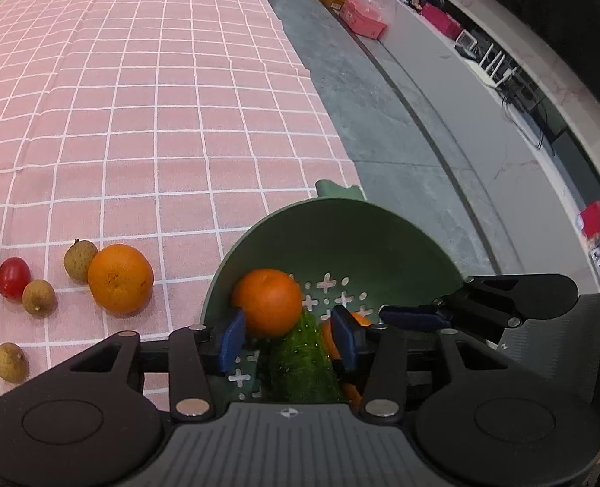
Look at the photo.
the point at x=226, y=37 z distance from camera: 395 mm
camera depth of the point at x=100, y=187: 228 mm
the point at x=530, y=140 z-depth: 1064 mm
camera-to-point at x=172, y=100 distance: 299 mm
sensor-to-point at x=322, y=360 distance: 176 mm
